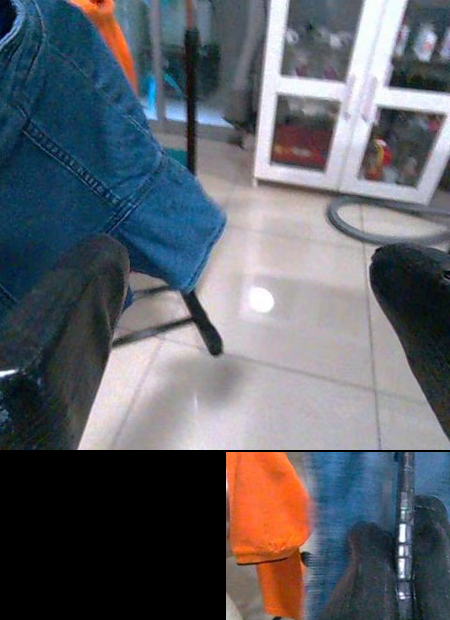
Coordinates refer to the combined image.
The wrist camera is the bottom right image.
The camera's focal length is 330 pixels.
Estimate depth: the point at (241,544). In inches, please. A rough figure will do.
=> 23in, roughly.
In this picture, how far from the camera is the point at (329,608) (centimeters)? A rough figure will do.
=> Its depth is about 7cm.
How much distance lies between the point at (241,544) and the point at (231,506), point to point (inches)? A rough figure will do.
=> approx 3in
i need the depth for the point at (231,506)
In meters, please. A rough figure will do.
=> Roughly 0.57m.
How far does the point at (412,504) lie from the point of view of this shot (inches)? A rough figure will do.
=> About 3in.
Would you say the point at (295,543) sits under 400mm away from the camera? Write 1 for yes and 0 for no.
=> 0
